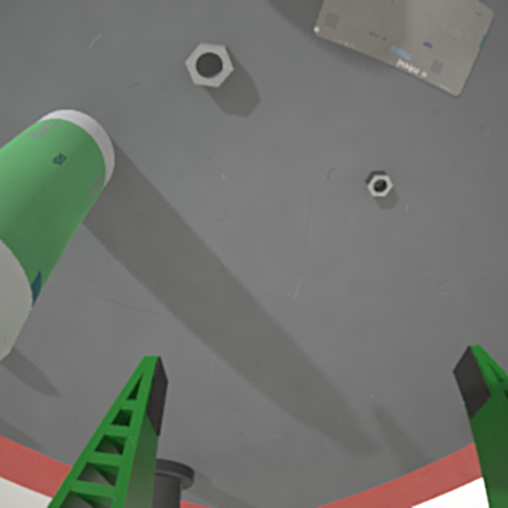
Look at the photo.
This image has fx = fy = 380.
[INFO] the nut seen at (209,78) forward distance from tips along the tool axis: 4.2 inches
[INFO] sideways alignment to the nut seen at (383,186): 2.0 inches right
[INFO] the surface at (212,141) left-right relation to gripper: left
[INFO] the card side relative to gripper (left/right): right
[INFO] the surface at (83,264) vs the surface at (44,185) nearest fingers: the surface at (44,185)
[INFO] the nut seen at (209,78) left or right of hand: left
